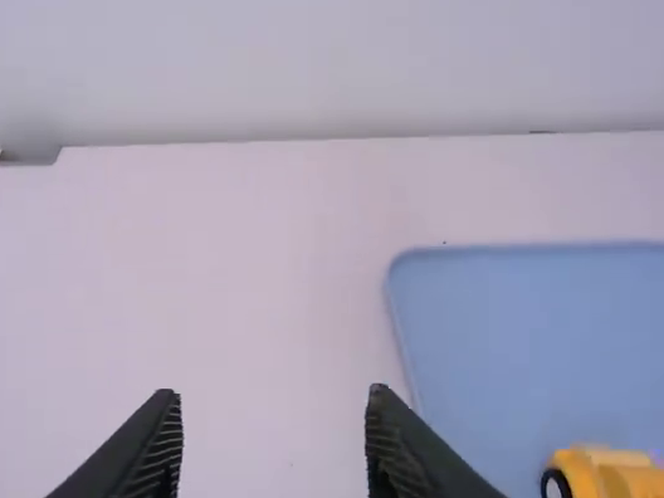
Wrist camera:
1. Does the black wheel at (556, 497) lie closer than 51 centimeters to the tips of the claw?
Yes.
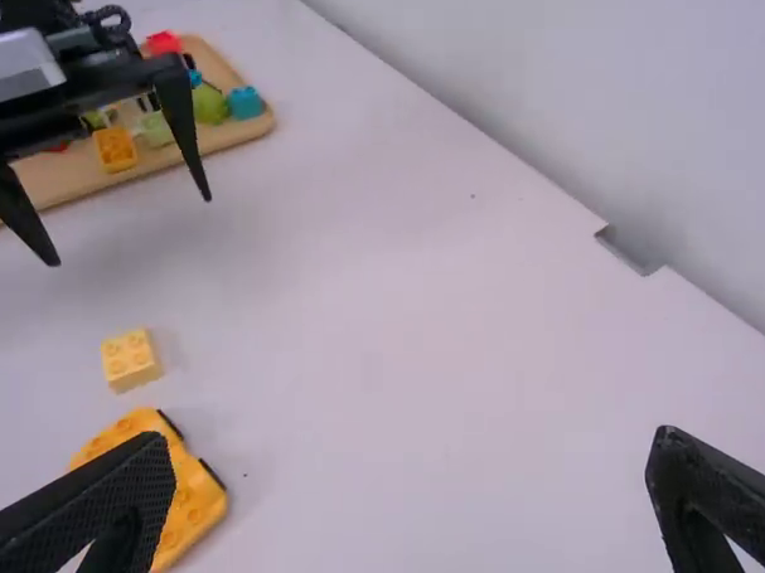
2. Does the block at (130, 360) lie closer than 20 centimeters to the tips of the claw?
No.
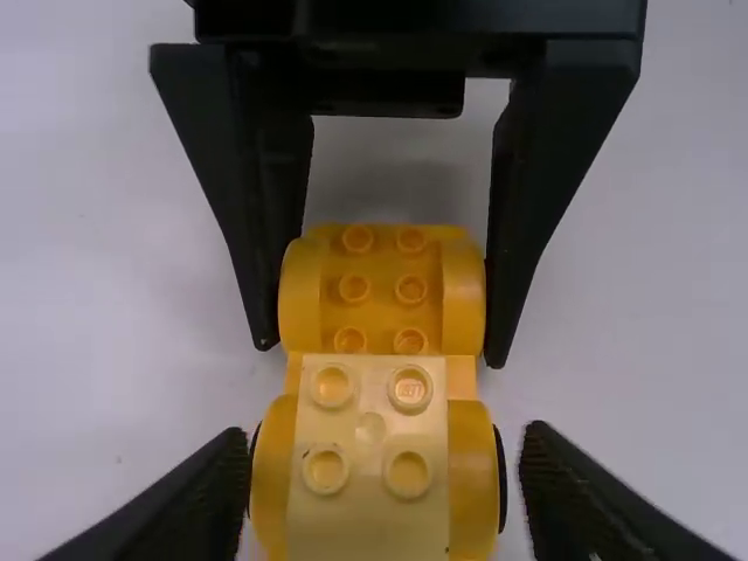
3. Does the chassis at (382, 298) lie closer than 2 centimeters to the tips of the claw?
No.
